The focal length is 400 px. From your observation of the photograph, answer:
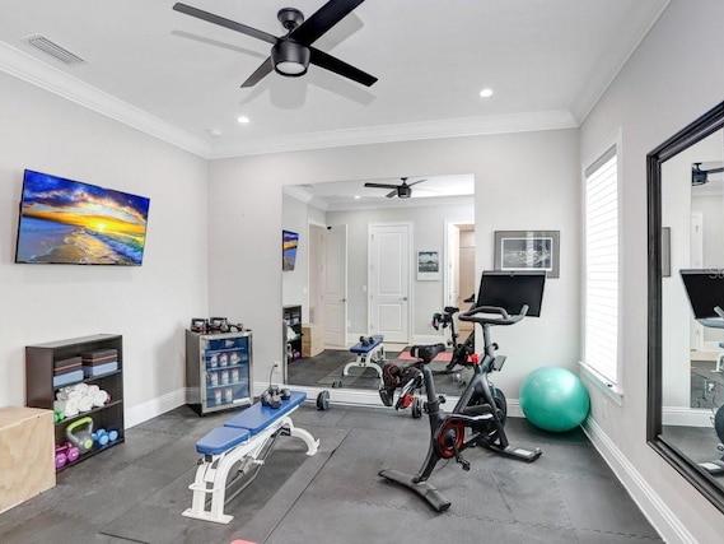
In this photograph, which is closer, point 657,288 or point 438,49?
point 657,288

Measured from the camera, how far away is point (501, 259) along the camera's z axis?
4175 mm

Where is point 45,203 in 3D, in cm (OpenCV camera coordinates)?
(-246, -54, 324)

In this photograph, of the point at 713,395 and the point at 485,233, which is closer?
the point at 713,395

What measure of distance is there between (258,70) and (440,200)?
2769 mm

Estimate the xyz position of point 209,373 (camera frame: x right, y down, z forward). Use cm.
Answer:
(-167, 112, 449)

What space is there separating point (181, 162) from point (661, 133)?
15.0ft

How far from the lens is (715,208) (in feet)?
5.79

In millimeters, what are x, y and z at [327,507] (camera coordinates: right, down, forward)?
(-221, 1530, 2635)

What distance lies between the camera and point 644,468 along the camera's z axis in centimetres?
252

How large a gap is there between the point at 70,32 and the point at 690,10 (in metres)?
3.74

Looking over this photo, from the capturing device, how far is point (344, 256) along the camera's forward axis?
5195 mm

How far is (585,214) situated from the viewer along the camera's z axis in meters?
3.79

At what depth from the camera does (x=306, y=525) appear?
8.05 feet

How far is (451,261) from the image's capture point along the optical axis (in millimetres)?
4873

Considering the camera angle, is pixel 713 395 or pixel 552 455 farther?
pixel 552 455

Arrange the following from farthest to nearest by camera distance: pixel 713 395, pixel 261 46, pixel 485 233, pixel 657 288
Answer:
pixel 485 233, pixel 261 46, pixel 657 288, pixel 713 395

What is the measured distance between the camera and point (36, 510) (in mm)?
2688

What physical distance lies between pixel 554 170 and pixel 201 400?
14.5 ft

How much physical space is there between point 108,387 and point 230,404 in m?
1.24

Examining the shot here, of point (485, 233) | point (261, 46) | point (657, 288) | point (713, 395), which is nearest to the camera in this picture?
point (713, 395)

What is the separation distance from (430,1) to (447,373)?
11.9 feet

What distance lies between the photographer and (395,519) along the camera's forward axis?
8.19ft
